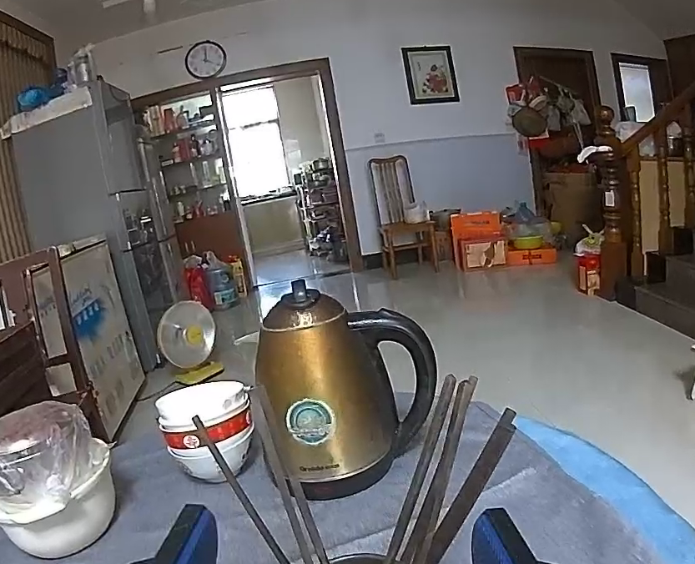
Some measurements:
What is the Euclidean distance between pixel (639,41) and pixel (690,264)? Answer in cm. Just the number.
360.6
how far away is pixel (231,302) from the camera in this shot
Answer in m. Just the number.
4.218
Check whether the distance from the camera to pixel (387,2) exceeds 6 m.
No
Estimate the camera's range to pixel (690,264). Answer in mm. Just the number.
2459
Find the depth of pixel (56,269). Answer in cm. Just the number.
149.3
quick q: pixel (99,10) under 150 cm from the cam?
No
